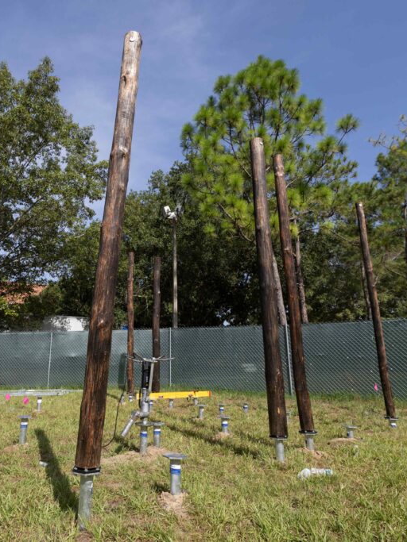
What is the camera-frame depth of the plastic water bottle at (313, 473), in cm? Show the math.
Edge pixels: (297, 475), (332, 470)
Physical size parallel to the image plane ≈ 34.6 cm
Size in the image = √((332 − 297)² + (475 − 470)²) = 35 px
Focal length ≈ 400 px
Distance from the camera = focal length × physical size ÷ size in the image = 400 × 34.6 ÷ 35 = 395.4 cm
